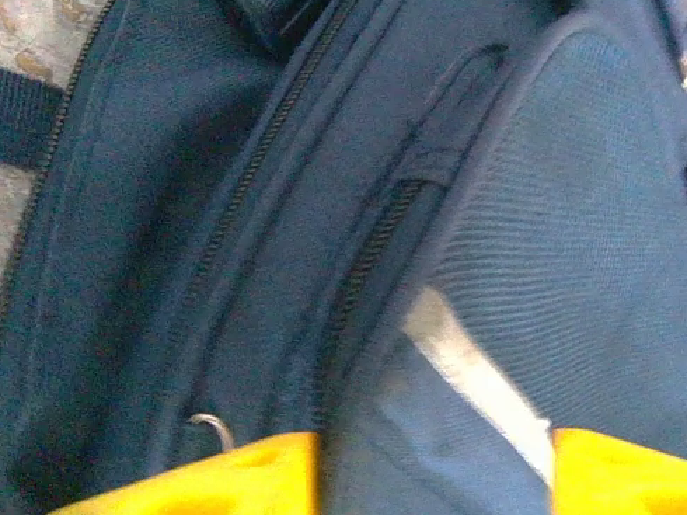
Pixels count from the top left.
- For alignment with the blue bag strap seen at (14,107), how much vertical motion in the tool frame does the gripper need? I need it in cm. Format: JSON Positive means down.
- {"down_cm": -4.5}
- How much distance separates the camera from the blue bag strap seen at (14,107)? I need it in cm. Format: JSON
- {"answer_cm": 14.4}
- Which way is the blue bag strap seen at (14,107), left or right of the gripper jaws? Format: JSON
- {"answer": "left"}
